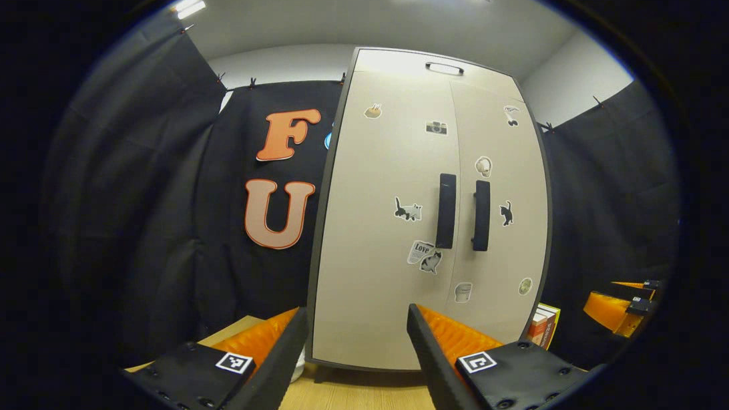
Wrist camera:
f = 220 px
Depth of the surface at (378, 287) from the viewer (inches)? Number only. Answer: 14.2
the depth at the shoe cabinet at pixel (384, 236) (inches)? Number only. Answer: 14.8
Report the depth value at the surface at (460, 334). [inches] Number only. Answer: 3.6
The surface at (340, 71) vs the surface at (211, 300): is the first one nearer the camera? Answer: no
